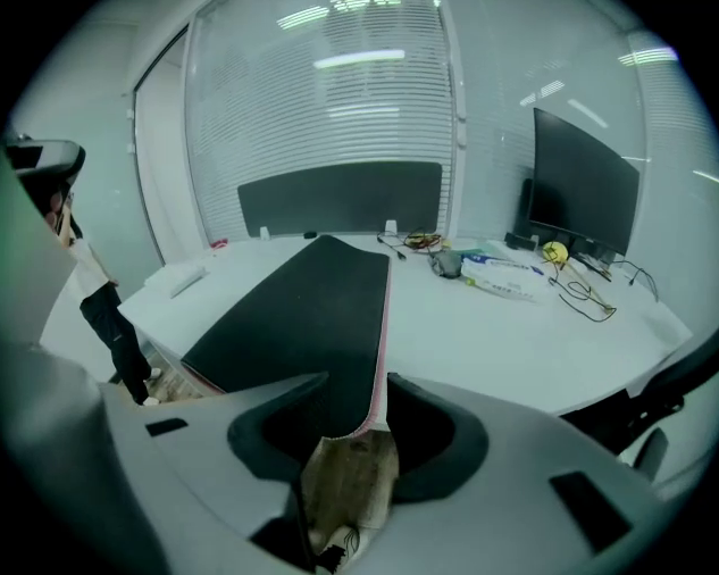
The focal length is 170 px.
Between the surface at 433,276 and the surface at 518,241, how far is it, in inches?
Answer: Around 13.1 in.
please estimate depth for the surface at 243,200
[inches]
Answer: It's about 24.0 in away.
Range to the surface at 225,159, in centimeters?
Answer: About 55.7 cm from the camera.
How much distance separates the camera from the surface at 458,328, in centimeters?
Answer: It's 20.7 cm away.
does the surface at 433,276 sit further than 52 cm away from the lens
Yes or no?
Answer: No.
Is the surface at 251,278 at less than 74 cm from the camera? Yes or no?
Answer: Yes.
